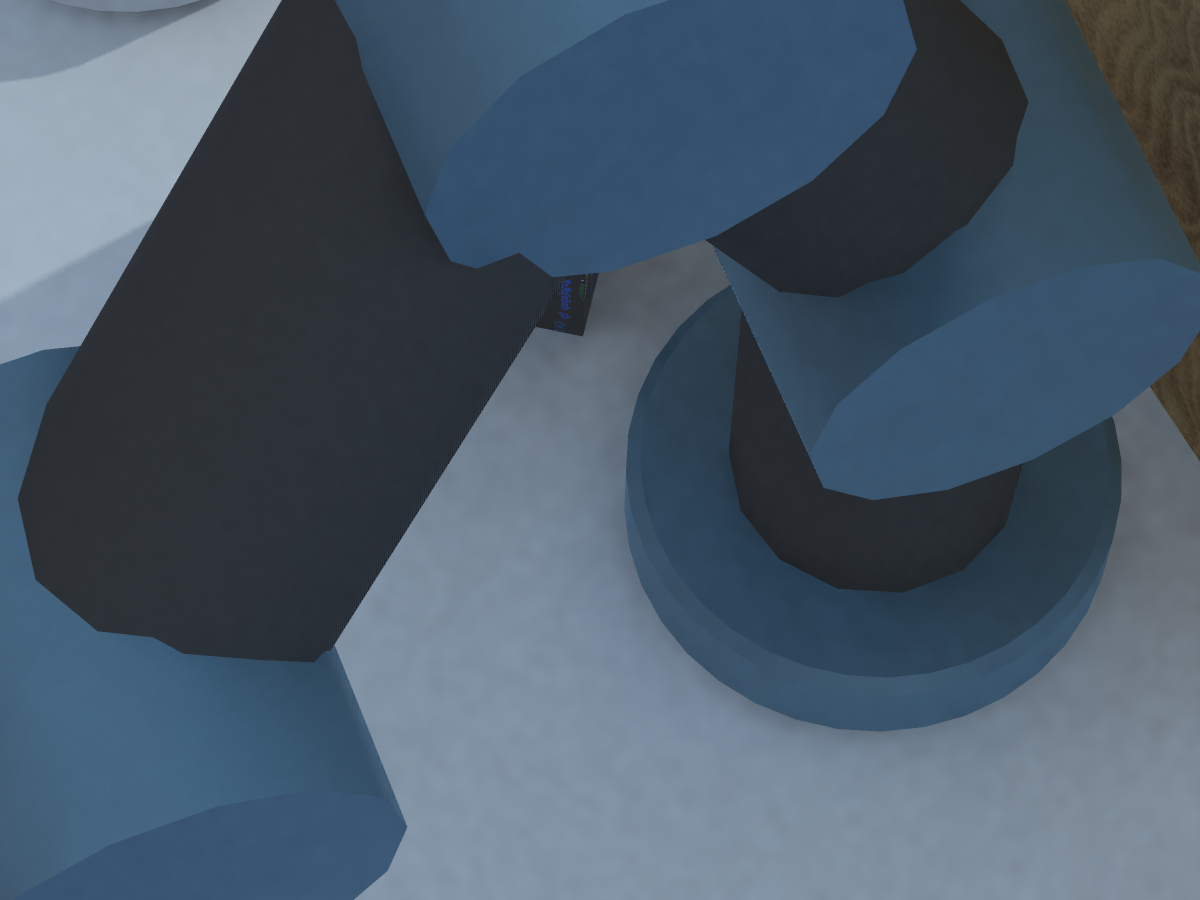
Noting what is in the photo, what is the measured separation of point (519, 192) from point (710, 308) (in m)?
0.383

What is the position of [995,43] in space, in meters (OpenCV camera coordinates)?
(0.097, -0.099, 1.066)

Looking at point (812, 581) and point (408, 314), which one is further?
point (812, 581)

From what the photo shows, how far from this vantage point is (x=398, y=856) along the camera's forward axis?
1245 mm

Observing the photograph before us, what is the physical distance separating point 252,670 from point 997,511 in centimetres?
32.7

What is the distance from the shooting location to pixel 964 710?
1.257 metres

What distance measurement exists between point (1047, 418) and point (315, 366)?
0.849 feet

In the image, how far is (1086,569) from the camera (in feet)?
4.095

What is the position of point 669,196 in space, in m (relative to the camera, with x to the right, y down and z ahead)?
(0.015, -0.054, 0.930)

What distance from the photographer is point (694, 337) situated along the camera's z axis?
127.8cm

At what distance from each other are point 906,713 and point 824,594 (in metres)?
0.042

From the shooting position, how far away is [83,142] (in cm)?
134.3

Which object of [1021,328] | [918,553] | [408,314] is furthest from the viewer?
[918,553]

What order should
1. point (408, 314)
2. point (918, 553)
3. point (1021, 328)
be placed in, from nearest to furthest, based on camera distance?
1. point (408, 314)
2. point (1021, 328)
3. point (918, 553)

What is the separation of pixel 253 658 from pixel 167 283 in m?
0.087

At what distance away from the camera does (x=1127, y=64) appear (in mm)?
1212

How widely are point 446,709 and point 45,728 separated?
32.1 centimetres

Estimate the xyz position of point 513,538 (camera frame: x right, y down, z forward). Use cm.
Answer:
(-2.5, 2.6, 128.8)

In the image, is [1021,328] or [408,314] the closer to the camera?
[408,314]

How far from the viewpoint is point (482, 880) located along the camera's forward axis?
1.242 metres

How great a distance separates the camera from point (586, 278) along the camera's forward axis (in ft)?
4.229

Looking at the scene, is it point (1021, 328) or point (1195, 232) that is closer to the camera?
point (1021, 328)

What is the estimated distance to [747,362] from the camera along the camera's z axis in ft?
3.887
